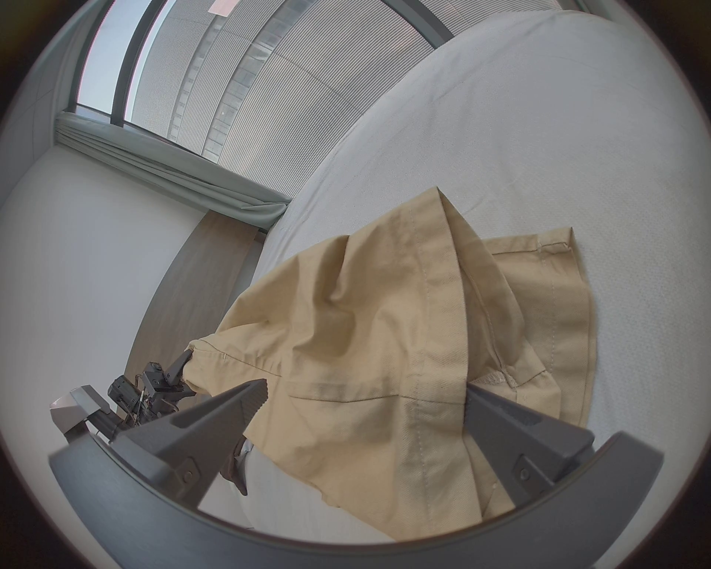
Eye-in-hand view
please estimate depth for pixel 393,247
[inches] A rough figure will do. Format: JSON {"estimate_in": 4}
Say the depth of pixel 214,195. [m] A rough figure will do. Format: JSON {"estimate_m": 0.98}
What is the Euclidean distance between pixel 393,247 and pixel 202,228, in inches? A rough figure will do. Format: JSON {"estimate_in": 55}
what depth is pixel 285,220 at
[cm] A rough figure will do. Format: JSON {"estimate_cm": 97}
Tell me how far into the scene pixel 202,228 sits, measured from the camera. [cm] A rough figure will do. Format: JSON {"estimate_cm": 102}
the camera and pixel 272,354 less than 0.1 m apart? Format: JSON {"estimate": false}
